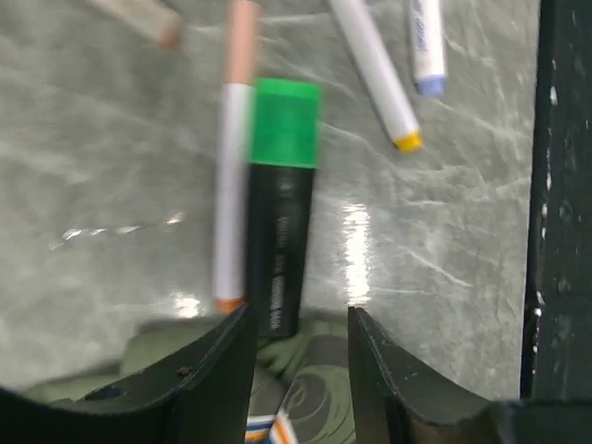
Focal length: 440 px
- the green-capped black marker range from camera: 16.8 centimeters
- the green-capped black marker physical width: 2.5 centimeters
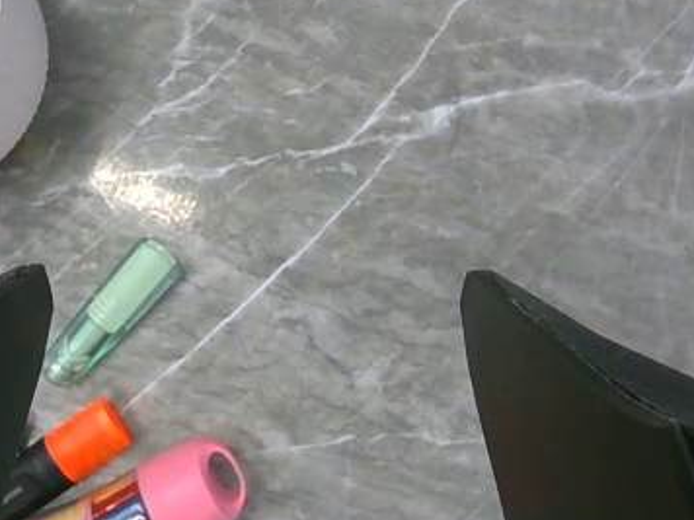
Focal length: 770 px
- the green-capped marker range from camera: 37.7 centimeters
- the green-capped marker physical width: 2.5 centimeters
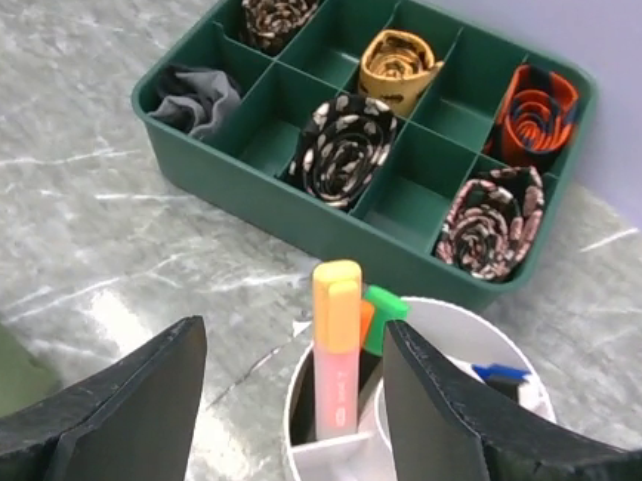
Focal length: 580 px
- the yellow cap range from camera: 27.5 centimeters
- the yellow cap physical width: 2.2 centimeters
